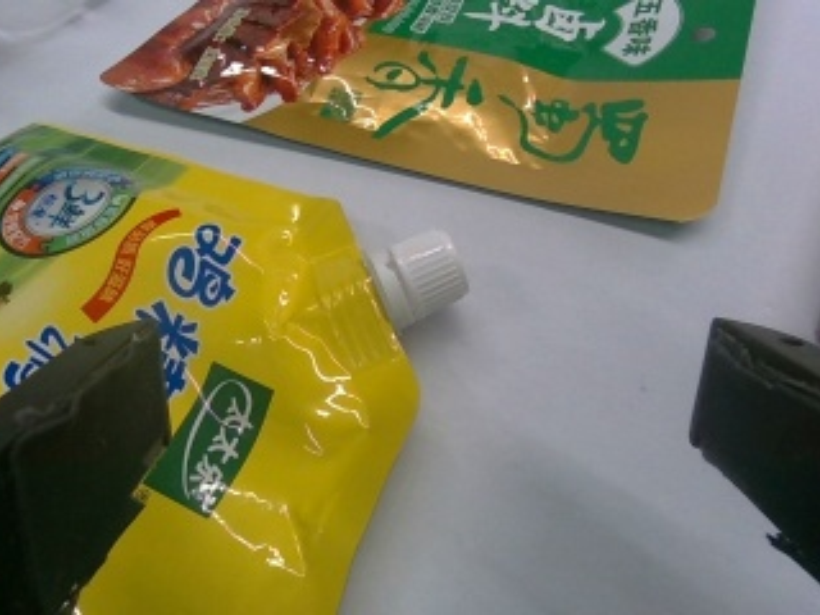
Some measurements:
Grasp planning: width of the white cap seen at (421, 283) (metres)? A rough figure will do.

About 0.02 metres

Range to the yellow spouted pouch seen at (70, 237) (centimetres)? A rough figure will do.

About 16 centimetres

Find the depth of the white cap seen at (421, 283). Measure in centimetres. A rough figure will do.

About 13 centimetres

